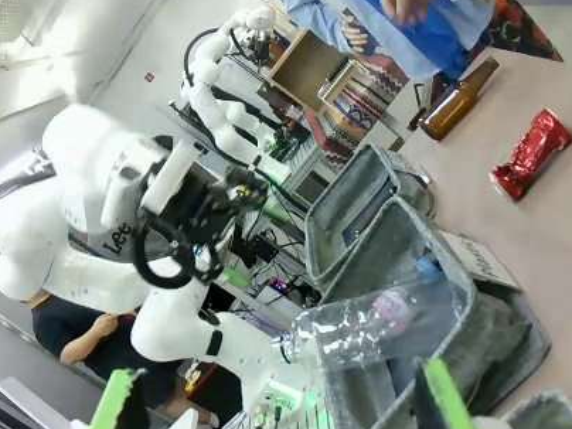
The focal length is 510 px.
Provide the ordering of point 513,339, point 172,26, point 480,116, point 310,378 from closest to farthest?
1. point 513,339
2. point 480,116
3. point 310,378
4. point 172,26

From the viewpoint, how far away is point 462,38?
108.4 cm

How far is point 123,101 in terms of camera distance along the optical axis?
5.051 meters

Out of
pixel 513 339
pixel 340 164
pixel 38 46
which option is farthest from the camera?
pixel 38 46

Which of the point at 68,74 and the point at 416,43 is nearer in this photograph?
the point at 416,43

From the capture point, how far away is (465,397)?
0.450 meters

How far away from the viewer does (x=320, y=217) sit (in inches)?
43.34

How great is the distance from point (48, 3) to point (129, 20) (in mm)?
1548

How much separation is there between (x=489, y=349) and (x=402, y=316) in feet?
0.559

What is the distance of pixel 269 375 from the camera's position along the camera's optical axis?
1.061 metres

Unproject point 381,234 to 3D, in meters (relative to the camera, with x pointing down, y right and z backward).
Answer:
(0.027, 0.132, -0.699)

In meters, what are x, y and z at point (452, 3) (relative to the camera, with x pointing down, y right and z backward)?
(-0.470, 0.372, -1.039)

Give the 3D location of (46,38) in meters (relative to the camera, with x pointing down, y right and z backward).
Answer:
(-1.378, -1.849, -3.531)

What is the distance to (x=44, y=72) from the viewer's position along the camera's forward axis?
152.37 inches

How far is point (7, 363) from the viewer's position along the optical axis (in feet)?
9.999

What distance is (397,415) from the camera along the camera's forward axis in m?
0.454

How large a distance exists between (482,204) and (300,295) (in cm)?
214.3

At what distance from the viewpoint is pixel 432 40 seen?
109.8 centimetres

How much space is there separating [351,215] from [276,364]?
1.171 feet

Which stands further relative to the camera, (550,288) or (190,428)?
(190,428)

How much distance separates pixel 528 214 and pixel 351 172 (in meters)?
0.504

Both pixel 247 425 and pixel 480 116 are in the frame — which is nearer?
pixel 480 116

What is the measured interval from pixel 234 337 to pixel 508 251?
66.3cm
